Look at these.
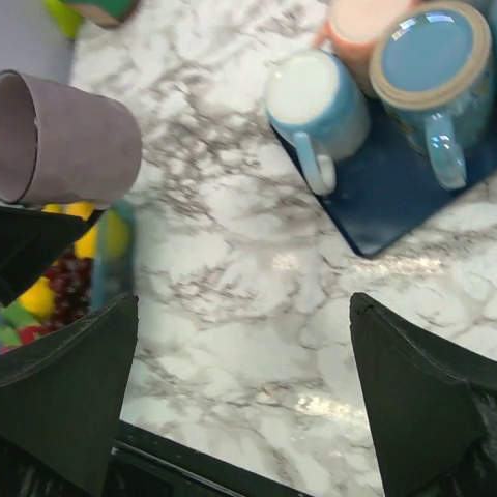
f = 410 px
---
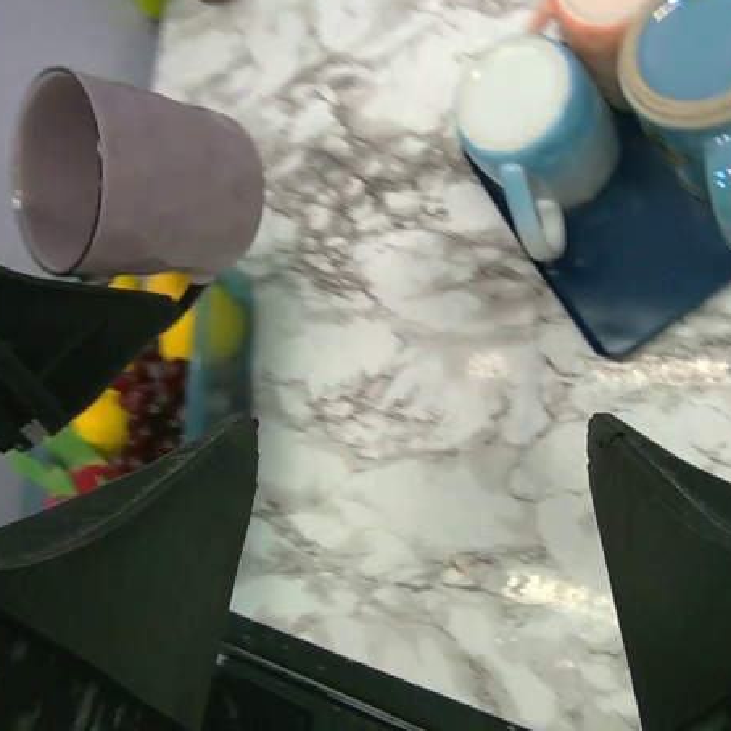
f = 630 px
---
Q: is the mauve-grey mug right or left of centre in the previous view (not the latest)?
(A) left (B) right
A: A
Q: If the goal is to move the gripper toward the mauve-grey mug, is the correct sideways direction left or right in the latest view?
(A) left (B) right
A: A
